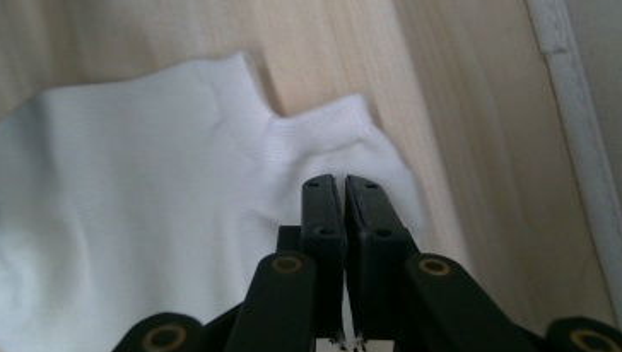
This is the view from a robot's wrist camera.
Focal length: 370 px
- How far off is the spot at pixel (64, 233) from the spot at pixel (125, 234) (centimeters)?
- About 2.2 centimeters
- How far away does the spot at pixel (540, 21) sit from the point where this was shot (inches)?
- About 4.4 inches
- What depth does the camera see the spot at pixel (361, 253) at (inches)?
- About 2.9 inches
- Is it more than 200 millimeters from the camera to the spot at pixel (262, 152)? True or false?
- False
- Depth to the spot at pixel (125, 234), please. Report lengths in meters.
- About 0.121 meters
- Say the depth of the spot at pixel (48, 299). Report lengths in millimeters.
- About 123 millimeters
